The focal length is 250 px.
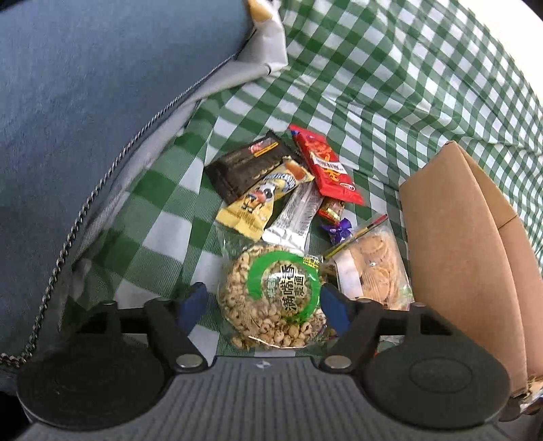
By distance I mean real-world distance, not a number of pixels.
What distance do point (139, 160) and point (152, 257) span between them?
93 millimetres

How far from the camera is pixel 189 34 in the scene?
0.176 metres

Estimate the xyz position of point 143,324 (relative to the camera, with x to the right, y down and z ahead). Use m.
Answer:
(-0.046, 0.037, 0.082)

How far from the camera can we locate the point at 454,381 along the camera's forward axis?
0.041 meters

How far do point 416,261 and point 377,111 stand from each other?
34.5 centimetres

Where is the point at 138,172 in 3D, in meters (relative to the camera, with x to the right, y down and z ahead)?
(-0.103, -0.044, 0.185)

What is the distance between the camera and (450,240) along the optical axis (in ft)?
0.824

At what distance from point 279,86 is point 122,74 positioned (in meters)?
0.319

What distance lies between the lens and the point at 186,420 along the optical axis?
3.9cm

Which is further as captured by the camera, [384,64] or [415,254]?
[384,64]

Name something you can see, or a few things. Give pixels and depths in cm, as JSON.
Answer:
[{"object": "silver bar", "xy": [295, 217], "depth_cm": 23.5}, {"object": "black packet", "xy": [244, 166], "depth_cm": 24.2}, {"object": "blue zipped bag", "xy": [85, 101], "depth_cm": 9.6}, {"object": "red packet", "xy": [327, 166], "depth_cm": 30.2}, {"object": "yellow packet", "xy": [261, 200], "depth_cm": 21.7}, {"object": "round puffed-grain cake", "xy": [271, 299], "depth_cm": 14.6}]

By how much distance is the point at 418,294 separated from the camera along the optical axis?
270mm

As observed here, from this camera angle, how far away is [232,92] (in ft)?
1.068

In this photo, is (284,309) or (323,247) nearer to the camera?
(284,309)

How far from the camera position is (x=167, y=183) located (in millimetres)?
187

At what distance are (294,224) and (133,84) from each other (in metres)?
0.178

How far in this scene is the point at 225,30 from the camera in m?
0.252

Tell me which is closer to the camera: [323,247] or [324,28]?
[323,247]
